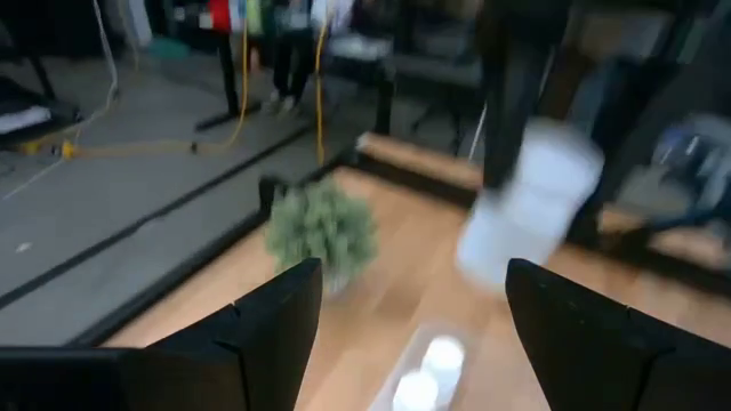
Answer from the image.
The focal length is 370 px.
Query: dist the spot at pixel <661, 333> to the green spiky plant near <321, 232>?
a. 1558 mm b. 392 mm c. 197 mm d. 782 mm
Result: b. 392 mm
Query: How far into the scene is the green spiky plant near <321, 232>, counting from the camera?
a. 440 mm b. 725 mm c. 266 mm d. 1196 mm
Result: a. 440 mm
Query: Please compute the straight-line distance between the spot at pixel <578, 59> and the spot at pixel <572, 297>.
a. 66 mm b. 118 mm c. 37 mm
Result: b. 118 mm
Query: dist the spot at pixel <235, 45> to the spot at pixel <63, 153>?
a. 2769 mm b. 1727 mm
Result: b. 1727 mm
